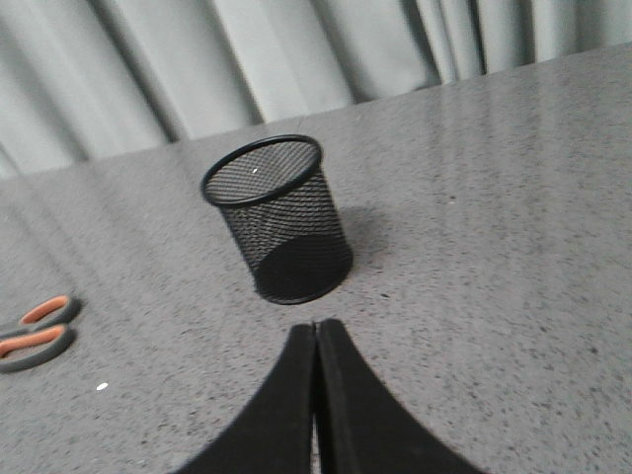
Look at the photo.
Teleop check — nudging the hand 30 cm forward, would it still be short of the bucket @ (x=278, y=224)? Write 1 for yes and 0 for no.

0

I need the approach-axis distance from the fingertips to the scissors.

Approximately 25.7 cm.

How far must the arm move sideways so the gripper is aligned with the bucket?

Left: 2.5 cm.

